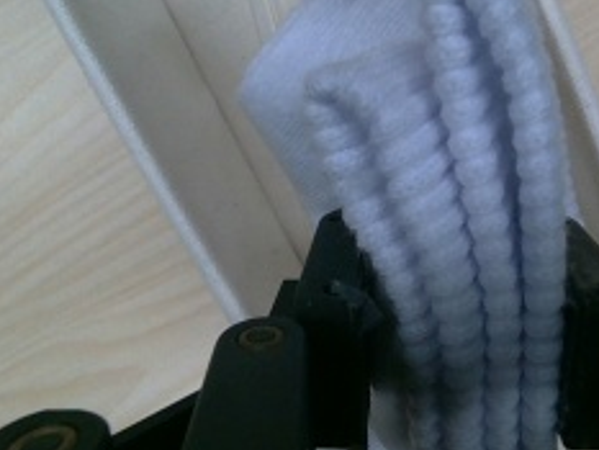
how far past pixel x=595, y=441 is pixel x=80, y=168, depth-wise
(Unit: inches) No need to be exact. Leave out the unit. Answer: 7
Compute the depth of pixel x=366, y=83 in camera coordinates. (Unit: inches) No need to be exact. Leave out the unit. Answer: 3
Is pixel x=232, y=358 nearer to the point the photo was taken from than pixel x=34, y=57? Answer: yep
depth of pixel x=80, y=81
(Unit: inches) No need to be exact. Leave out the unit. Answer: 10
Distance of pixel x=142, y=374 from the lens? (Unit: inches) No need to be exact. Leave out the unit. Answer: 10
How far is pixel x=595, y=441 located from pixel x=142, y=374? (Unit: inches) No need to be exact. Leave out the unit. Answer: 9
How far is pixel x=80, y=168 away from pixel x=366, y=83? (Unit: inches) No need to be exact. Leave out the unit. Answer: 8
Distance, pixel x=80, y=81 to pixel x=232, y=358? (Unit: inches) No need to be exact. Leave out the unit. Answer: 8
